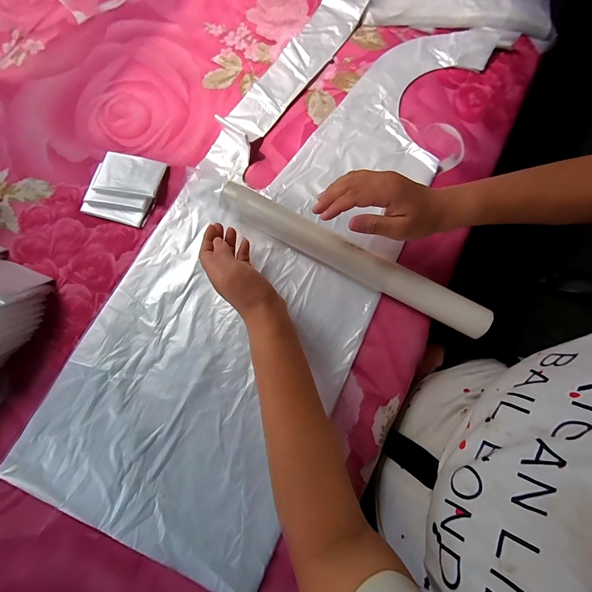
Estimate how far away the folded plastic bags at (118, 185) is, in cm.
40.3
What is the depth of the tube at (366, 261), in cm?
37.3
